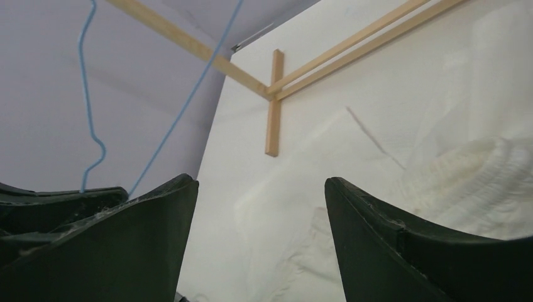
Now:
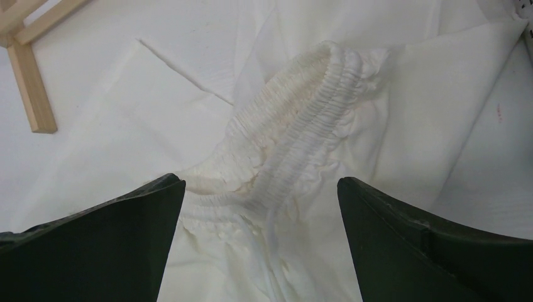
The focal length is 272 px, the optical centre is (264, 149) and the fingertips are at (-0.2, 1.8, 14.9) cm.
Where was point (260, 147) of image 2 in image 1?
[414, 208]
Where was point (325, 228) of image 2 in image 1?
out of view
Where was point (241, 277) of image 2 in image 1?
out of view
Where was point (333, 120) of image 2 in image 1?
[488, 204]
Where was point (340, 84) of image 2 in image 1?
[501, 174]
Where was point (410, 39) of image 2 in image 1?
out of view
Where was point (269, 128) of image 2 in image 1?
[427, 195]
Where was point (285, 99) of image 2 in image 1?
[449, 175]
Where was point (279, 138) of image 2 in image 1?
[433, 205]
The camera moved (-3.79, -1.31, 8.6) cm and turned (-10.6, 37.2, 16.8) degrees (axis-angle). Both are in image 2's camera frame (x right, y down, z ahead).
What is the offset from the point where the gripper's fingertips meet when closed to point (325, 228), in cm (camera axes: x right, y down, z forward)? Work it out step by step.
In image 1: out of view, so can't triangulate
Depth ≈ 21.7 cm
Right of the camera = (x − centre x) × depth ÷ focal length = (325 − 264) × 21.7 ÷ 272 = 4.9 cm
Down from the camera = (y − centre y) × depth ÷ focal length = (228 − 149) × 21.7 ÷ 272 = 6.3 cm
From the fingertips = (right, down, depth) − fingertips = (4.9, 6.3, 21.7) − (-0.2, 1.8, 14.9) = (5.1, 4.5, 6.8) cm
Would the fingertips close on that exact spot? no
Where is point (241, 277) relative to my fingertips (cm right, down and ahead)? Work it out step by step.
In image 1: out of view, so can't triangulate
Depth ≈ 24.3 cm
Right of the camera = (x − centre x) × depth ÷ focal length = (241 − 264) × 24.3 ÷ 272 = -2.1 cm
Down from the camera = (y − centre y) × depth ÷ focal length = (277 − 149) × 24.3 ÷ 272 = 11.4 cm
From the fingertips = (right, down, depth) − fingertips = (-2.1, 11.4, 24.3) − (-0.2, 1.8, 14.9) = (-1.9, 9.6, 9.4) cm
Would the fingertips close on that exact spot? no
